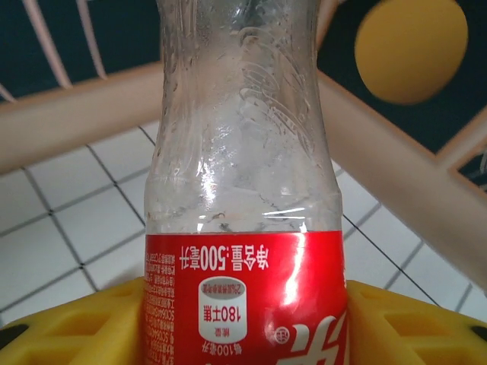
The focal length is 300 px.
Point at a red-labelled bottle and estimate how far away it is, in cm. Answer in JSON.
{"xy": [246, 289], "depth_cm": 6.1}
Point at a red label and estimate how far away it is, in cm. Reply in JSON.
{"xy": [232, 299], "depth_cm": 6.1}
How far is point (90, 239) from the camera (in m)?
0.426
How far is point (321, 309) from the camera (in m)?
0.066
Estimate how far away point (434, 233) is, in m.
0.594
